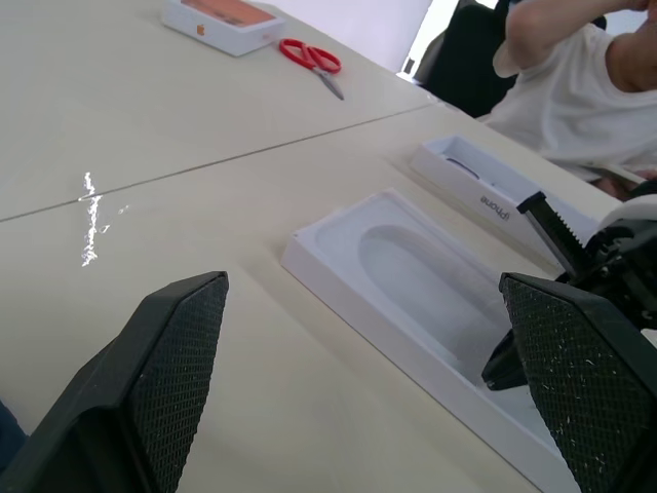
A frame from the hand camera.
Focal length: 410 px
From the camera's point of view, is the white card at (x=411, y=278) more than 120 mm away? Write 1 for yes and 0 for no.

1

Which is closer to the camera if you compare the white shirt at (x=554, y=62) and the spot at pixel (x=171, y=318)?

The spot at pixel (x=171, y=318) is closer to the camera.

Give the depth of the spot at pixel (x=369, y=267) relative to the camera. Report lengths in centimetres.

The depth is 24.5 cm.

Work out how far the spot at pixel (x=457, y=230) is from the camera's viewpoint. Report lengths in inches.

Depth: 13.0 in.

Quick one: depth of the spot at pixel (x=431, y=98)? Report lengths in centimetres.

It's about 73.0 cm away.

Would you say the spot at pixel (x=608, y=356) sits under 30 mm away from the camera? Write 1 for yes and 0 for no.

0

